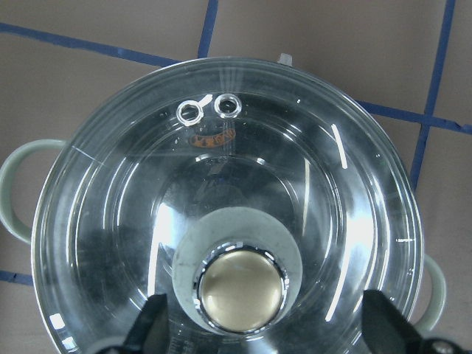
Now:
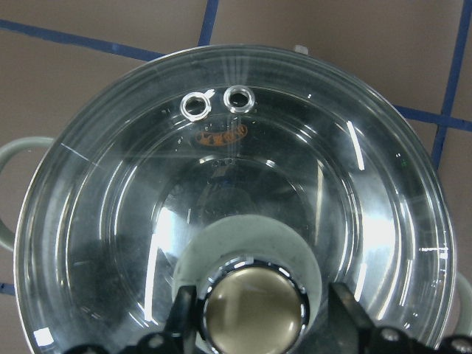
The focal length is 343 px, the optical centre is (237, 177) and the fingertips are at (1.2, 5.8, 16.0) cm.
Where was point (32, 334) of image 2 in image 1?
[48, 318]
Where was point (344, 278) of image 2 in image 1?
[330, 264]
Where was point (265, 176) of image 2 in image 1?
[255, 173]
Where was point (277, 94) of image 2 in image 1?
[264, 99]
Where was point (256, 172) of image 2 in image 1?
[247, 169]
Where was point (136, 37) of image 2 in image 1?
[140, 42]
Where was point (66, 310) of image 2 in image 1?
[76, 294]
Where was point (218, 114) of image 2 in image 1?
[212, 116]
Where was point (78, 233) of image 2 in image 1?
[86, 225]
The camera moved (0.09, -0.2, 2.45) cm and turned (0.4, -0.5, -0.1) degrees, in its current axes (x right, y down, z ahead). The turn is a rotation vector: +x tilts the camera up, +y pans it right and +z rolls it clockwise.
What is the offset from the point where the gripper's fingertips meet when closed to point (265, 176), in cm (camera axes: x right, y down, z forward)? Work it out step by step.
In image 1: (255, 173)
Lens distortion: small
Corrected for the turn = (255, 173) rotated by (-0.4, 0.5, 0.1) degrees = (258, 175)
Shift in x = 258 - 265 = -7 px, too small to triangulate
Depth by eye: about 21.4 cm
Right of the camera = (x - centre x) * depth / focal length = (265 - 237) * 21.4 / 343 = 1.7 cm
Down from the camera = (y - centre y) * depth / focal length = (176 - 177) * 21.4 / 343 = -0.1 cm
Offset = (right, down, depth) - fingertips = (1.7, -0.1, 21.4) - (1.2, 5.8, 16.0) = (0.5, -5.9, 5.4) cm
Is that point where the fingertips would close? no
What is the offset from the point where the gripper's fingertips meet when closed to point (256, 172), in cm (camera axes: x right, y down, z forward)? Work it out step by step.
In image 1: (247, 169)
Lens distortion: small
Corrected for the turn = (247, 169) rotated by (-0.4, 0.5, 0.1) degrees = (250, 171)
Shift in x = 250 - 256 = -6 px, too small to triangulate
Depth by eye: about 21.3 cm
Right of the camera = (x - centre x) * depth / focal length = (256 - 237) * 21.3 / 343 = 1.2 cm
Down from the camera = (y - centre y) * depth / focal length = (172 - 177) * 21.3 / 343 = -0.3 cm
Offset = (right, down, depth) - fingertips = (1.2, -0.3, 21.3) - (1.2, 5.8, 16.0) = (0.0, -6.1, 5.3) cm
Is that point where the fingertips would close? no
